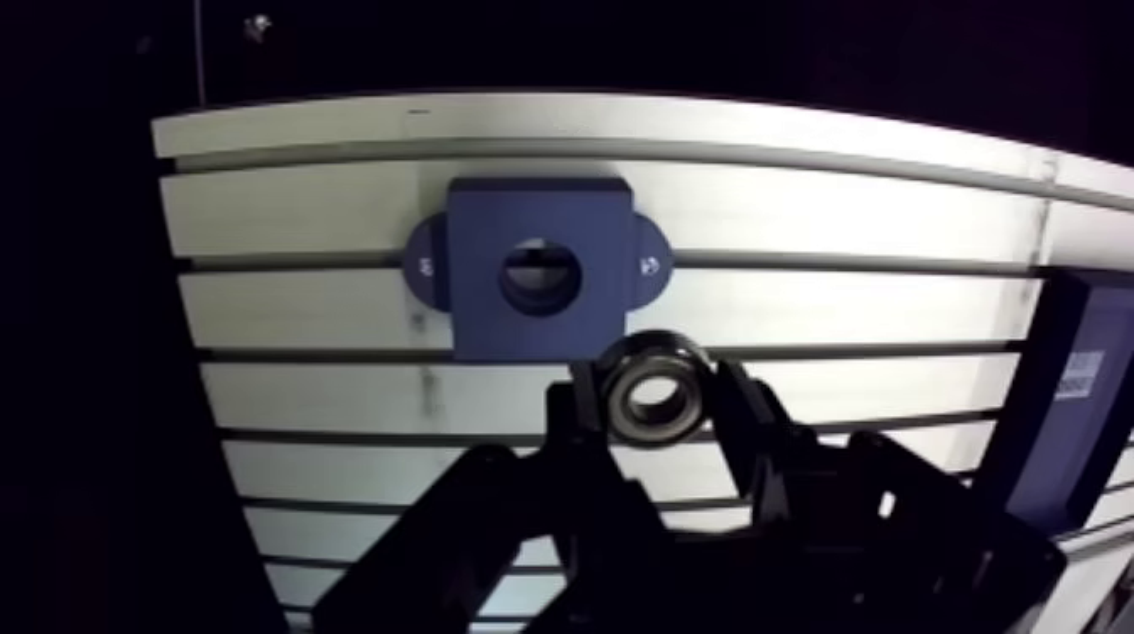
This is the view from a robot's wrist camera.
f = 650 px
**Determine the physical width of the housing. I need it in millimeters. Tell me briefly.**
79 mm, roughly.

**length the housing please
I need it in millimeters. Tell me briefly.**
Probably 119 mm.

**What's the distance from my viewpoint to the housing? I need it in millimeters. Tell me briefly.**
It's about 266 mm away.

